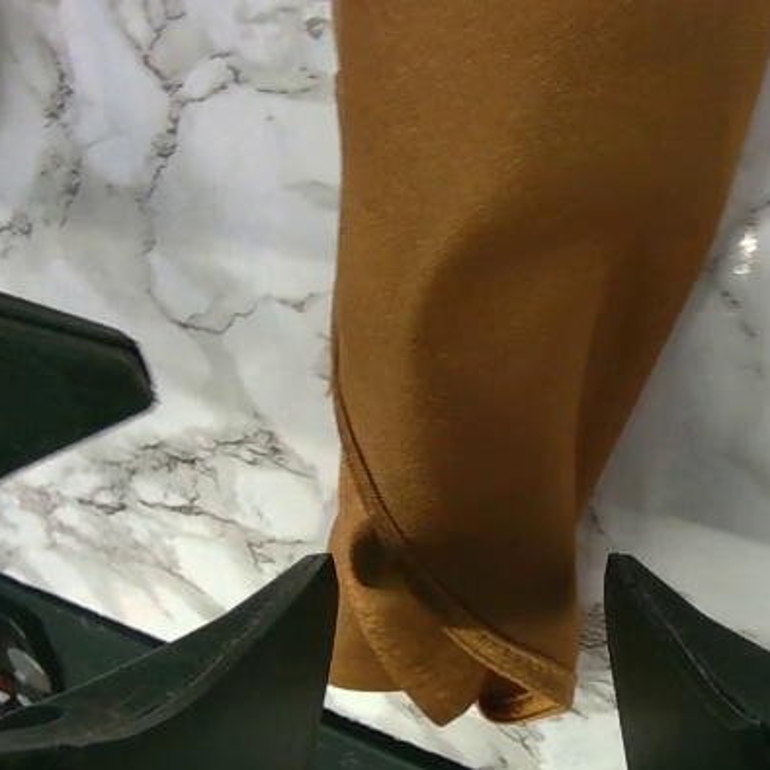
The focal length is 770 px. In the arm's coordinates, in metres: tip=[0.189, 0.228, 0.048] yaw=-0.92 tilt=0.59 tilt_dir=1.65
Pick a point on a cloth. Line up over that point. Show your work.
Cloth: at (540, 151)
Where the gripper would land: (468, 574)
Error right in the image ≈ 0.015 m
Error up in the image ≈ 0.078 m
Image right, in the arm's axes = (cos(yaw), sin(yaw)) = (cos(-0.92), sin(-0.92)) = (0.606, -0.796)
Image up, in the arm's axes = (-sin(yaw), cos(yaw)) = (0.796, 0.606)
Move = error right × image right + error up × image up = 0.015 × (0.606, -0.796) + 0.078 × (0.796, 0.606) = (0.071, 0.035) m
New position = tip + move = (0.189, 0.228) + (0.071, 0.035) = (0.260, 0.263) m
Distance to move = √(0.071² + 0.035²) = 0.079 m
Lined up to begin with (within 0.02 m)? 0.079 ≥ 0.02, so no
